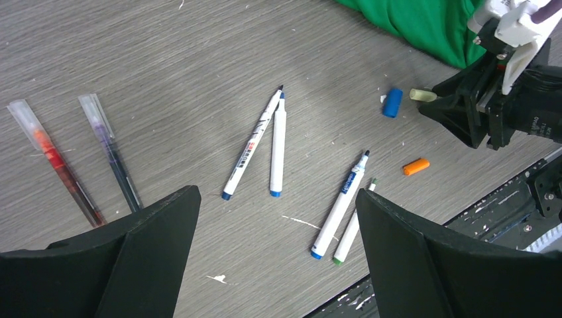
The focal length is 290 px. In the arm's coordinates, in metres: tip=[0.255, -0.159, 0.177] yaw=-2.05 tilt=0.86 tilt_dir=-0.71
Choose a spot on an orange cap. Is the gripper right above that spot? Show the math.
Orange cap: at (412, 168)
Where the gripper would land: (240, 172)
Gap right in the image ~ 0.210 m
Gap up in the image ~ -0.001 m
Image right, in the arm's axes = (cos(yaw), sin(yaw)) = (cos(-2.05), sin(-2.05)) = (-0.461, -0.887)
Image up, in the arm's axes = (-sin(yaw), cos(yaw)) = (0.887, -0.461)
Move = gap right * image right + gap up * image up = 0.210 * (-0.461, -0.887) + (-0.001) * (0.887, -0.461) = (-0.098, -0.186) m
Target = tip + move = (0.255, -0.159) + (-0.098, -0.186) = (0.157, -0.345) m
Length of the move = sqrt((-0.098)**2 + (-0.186)**2) = 0.210 m
Lined up (within 0.02 m)? 0.210 >= 0.02, so no
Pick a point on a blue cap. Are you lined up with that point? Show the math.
Blue cap: at (391, 108)
Where the gripper would land: (240, 172)
Gap right in the image ~ 0.177 m
Gap up in the image ~ 0.071 m
Image right, in the arm's axes = (cos(yaw), sin(yaw)) = (cos(-2.05), sin(-2.05)) = (-0.461, -0.887)
Image up, in the arm's axes = (-sin(yaw), cos(yaw)) = (0.887, -0.461)
Move = gap right * image right + gap up * image up = 0.177 * (-0.461, -0.887) + 0.071 * (0.887, -0.461) = (-0.019, -0.190) m
Target = tip + move = (0.255, -0.159) + (-0.019, -0.190) = (0.236, -0.349) m
Length of the move = sqrt((-0.019)**2 + (-0.190)**2) = 0.191 m
Lined up (within 0.02 m)? 0.191 >= 0.02, so no
